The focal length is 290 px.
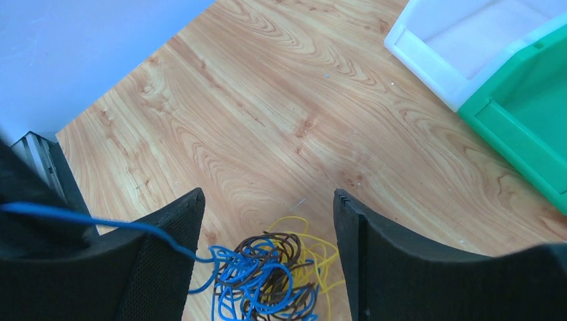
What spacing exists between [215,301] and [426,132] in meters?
0.29

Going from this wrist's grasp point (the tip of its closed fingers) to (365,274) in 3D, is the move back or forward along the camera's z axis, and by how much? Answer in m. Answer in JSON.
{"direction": "back", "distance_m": 0.056}

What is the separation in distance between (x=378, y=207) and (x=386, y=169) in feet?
0.14

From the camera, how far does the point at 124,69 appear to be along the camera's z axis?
0.52m

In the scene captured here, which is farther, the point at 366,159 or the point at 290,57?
the point at 290,57

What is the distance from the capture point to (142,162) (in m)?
0.40

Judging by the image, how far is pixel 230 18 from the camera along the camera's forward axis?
1.589 ft

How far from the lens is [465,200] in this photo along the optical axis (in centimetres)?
27.1

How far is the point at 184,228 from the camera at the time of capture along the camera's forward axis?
11.6cm

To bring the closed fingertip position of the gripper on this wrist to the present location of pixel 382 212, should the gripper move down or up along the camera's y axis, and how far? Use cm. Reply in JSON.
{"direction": "down", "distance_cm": 3.5}

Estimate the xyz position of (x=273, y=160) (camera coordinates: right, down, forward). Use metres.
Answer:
(-0.008, 0.002, 0.346)

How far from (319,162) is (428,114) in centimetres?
13.2

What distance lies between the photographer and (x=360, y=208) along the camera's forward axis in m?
0.11

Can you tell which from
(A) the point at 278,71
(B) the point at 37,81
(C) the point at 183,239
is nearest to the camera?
(C) the point at 183,239

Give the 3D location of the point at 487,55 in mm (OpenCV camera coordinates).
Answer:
(238, -119, 327)

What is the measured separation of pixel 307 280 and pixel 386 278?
0.22 m

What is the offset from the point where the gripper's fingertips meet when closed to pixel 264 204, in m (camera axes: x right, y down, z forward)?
(-0.013, 0.032, 0.176)

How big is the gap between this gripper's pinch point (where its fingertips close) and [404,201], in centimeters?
19.0

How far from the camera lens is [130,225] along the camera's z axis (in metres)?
0.10

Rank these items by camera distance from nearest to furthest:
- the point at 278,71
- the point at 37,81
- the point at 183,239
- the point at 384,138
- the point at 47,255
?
1. the point at 47,255
2. the point at 183,239
3. the point at 384,138
4. the point at 278,71
5. the point at 37,81

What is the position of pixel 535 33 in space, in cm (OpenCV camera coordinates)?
(21.4, -10.5, 23.9)

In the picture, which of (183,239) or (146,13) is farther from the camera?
(146,13)

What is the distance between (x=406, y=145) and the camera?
0.31 m

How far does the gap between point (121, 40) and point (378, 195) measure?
0.49m

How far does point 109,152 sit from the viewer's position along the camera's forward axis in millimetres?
427

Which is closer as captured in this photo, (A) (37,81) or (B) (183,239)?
(B) (183,239)

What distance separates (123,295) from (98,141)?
1.478 ft
